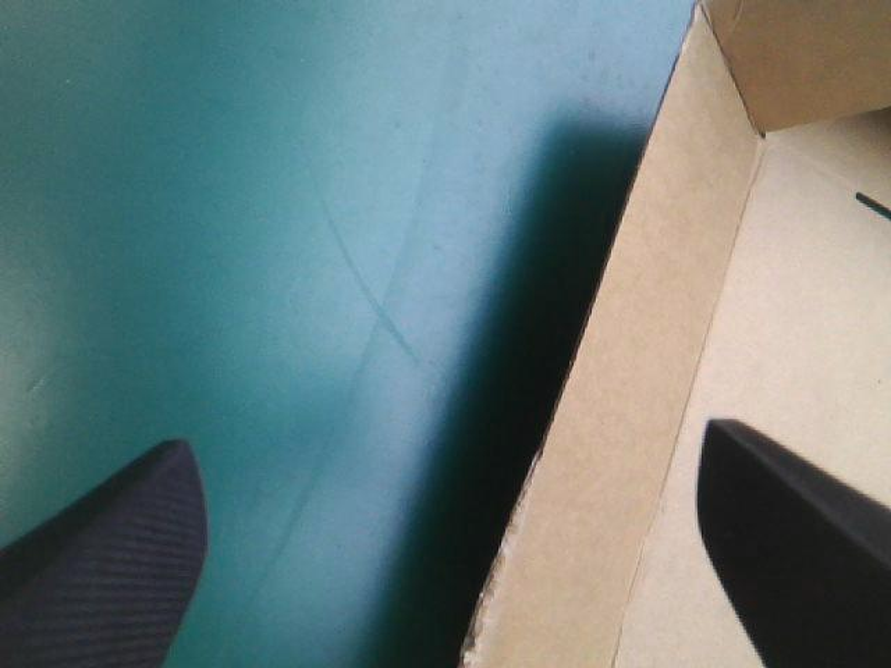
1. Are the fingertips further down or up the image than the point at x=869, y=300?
down
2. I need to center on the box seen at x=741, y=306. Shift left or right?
right
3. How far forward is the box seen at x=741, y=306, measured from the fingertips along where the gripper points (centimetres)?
19.9 cm
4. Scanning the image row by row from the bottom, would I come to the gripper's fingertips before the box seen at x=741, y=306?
yes
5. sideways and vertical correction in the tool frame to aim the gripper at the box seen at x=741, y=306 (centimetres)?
right by 14.0 cm / down by 4.6 cm
